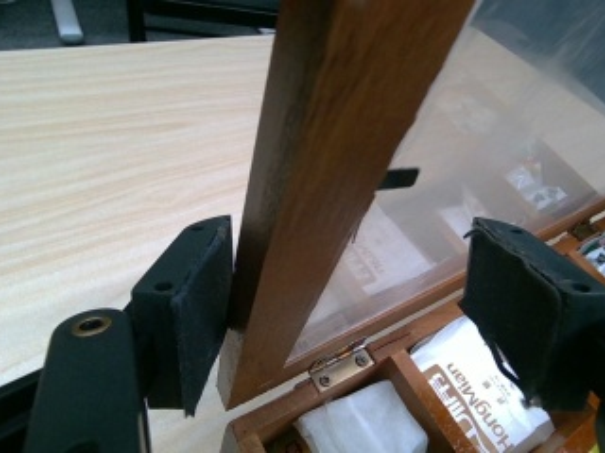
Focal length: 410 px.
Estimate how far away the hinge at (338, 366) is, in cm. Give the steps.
Physical size: about 2.3 cm
Edge pixels: (312, 380), (367, 353)
Size in pixels = sqrt((367 - 312)^2 + (380 - 353)^2) = 61 px
Distance from the camera = focal length * physical size / size in pixels = 410 * 2.3 / 61 = 15.5 cm
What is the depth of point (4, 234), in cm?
20.4
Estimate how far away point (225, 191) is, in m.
0.258
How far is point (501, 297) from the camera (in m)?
0.079
